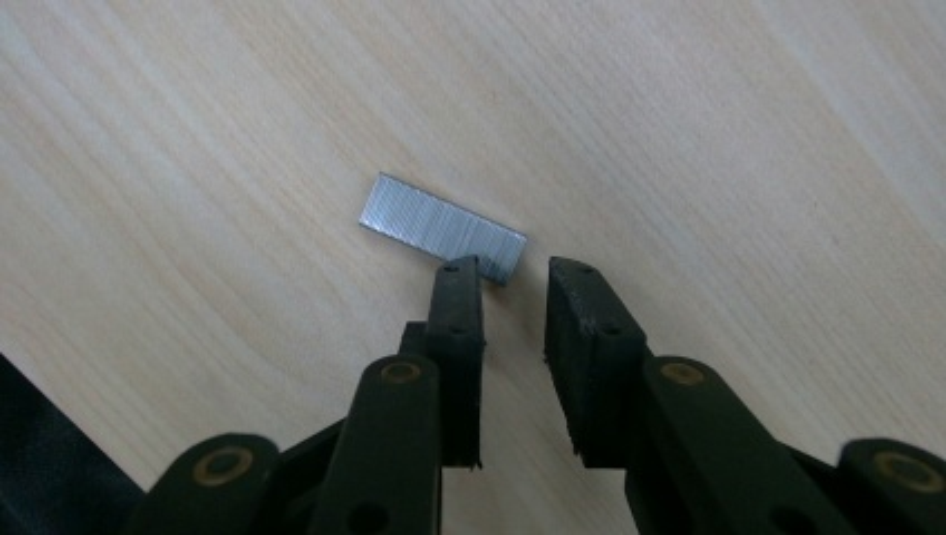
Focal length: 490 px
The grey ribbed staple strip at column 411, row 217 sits 0.109 m from the camera.
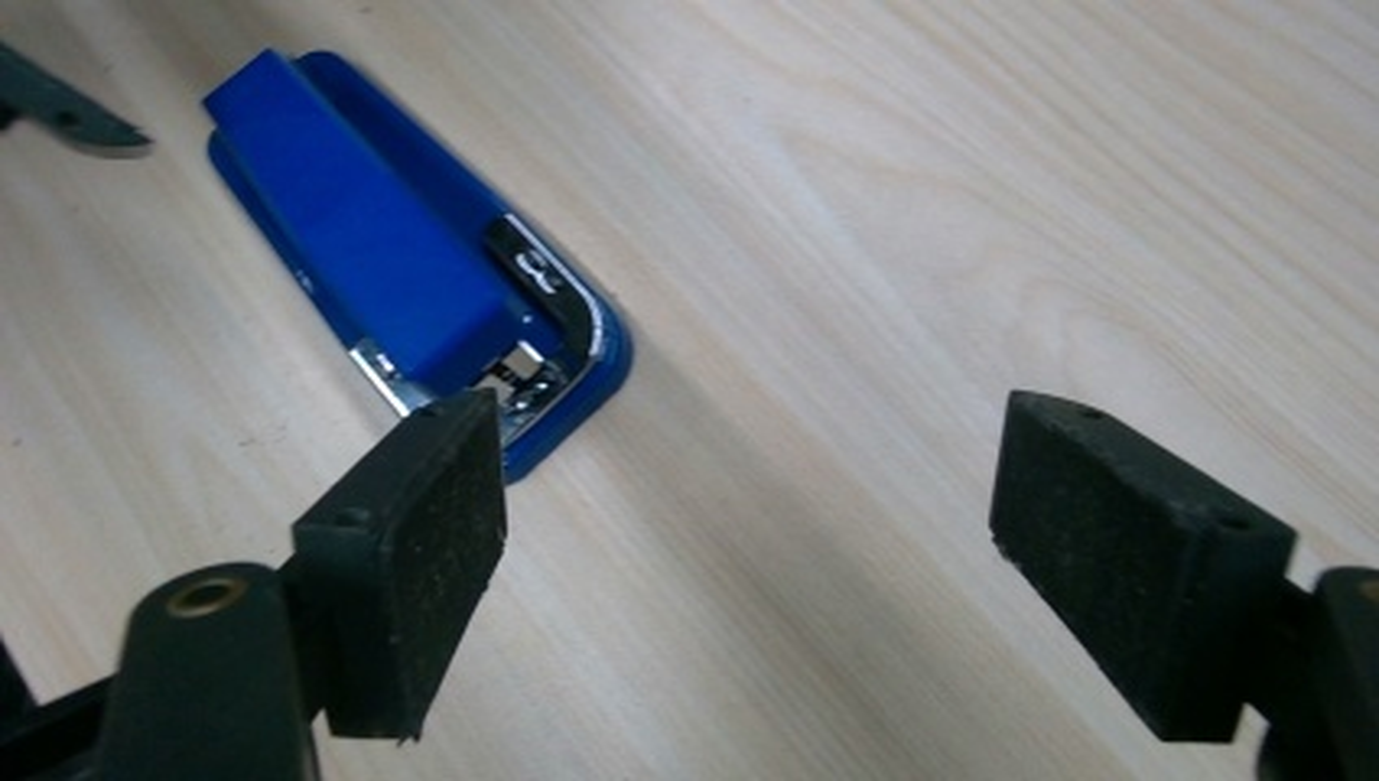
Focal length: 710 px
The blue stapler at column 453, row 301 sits 0.126 m from the camera.
